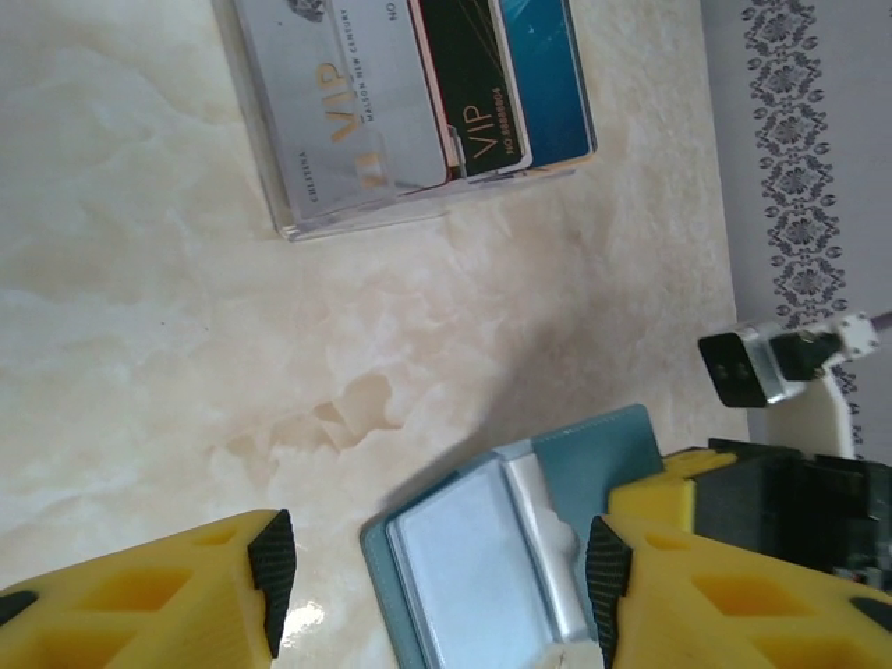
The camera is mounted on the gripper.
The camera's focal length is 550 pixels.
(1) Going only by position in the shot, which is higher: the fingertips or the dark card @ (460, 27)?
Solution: The dark card @ (460, 27)
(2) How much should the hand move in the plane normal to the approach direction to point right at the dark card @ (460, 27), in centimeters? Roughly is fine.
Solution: 1cm right; 9cm up
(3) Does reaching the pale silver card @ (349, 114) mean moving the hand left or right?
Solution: Left
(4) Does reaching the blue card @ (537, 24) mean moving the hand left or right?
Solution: Right
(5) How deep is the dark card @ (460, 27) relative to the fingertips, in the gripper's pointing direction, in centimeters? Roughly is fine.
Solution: 16cm
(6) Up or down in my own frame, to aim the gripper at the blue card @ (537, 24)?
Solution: Up
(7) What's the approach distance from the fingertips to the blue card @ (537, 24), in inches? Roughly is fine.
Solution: 7in
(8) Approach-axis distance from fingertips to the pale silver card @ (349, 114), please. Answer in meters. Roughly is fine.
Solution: 0.14m
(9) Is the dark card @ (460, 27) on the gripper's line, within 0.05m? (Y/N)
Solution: N
